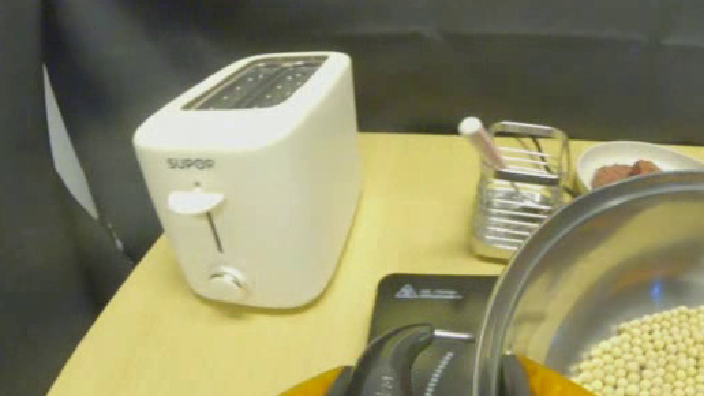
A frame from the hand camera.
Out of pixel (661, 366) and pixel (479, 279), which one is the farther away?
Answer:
Pixel (479, 279)
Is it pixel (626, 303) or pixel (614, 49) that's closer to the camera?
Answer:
Pixel (626, 303)
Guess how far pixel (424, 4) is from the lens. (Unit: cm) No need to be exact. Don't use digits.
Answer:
Fifty-one centimetres
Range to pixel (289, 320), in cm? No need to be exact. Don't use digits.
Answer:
Thirty-four centimetres
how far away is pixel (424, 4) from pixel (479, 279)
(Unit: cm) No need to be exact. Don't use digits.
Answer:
Forty-one centimetres
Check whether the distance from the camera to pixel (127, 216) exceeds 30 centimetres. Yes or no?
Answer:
Yes
